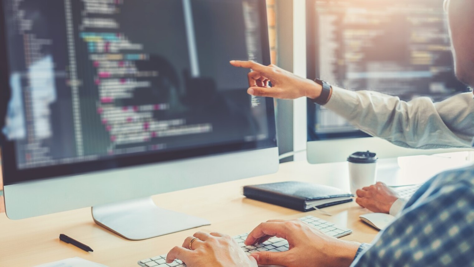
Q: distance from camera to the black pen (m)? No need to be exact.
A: Around 1.3 m.
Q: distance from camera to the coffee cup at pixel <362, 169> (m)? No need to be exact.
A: Around 1.6 m.
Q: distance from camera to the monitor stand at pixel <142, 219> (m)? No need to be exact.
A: Around 1.4 m.
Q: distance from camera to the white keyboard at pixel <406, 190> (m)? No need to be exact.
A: Around 1.6 m.
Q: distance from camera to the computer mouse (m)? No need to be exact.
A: Around 1.4 m.
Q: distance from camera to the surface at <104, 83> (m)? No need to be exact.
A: Around 1.3 m.
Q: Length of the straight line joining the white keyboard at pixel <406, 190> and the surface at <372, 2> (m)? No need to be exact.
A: ~0.5 m
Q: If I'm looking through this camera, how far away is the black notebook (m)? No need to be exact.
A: It's roughly 1.5 m from the lens.
